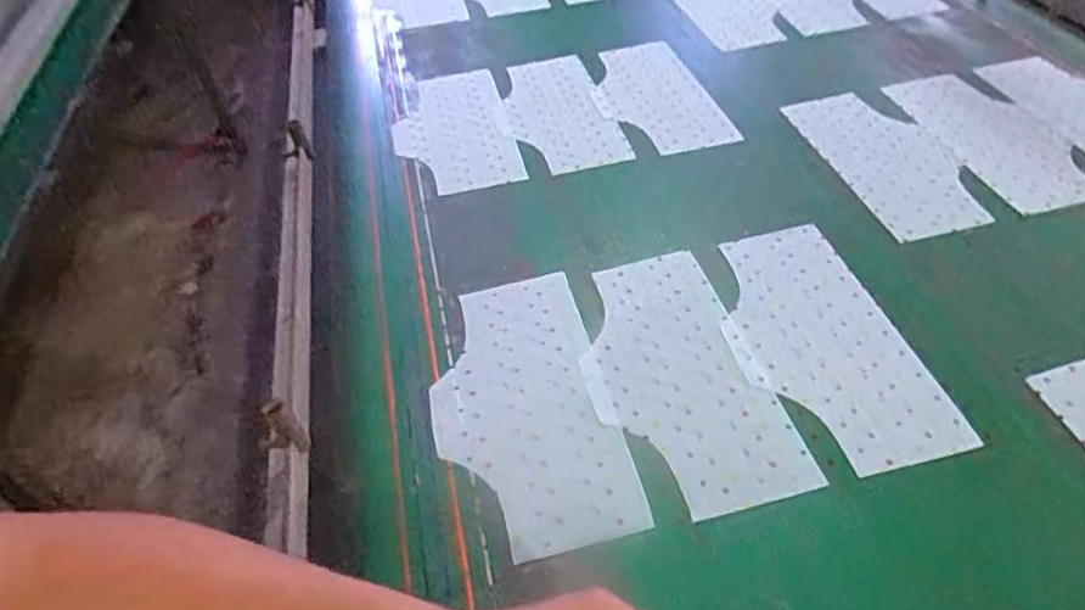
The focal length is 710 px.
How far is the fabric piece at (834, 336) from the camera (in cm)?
72.4
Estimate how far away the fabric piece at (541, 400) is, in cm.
69.2
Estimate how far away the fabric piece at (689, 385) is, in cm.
70.5
